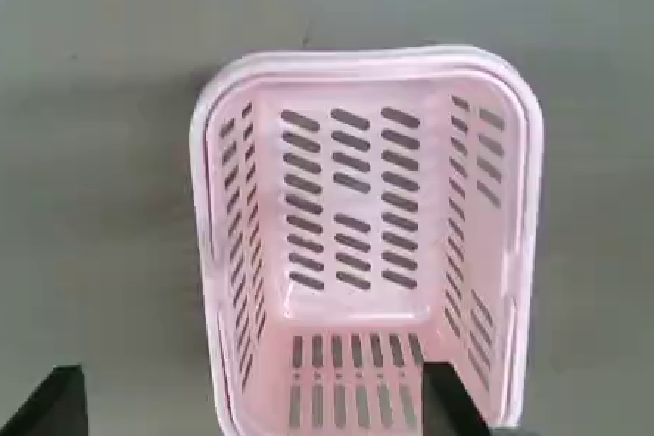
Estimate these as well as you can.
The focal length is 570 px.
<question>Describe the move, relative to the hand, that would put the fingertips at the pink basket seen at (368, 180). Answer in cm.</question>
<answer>Right: 7.3 centimeters, then up: 0.6 centimeters, then forward: 33.1 centimeters.</answer>
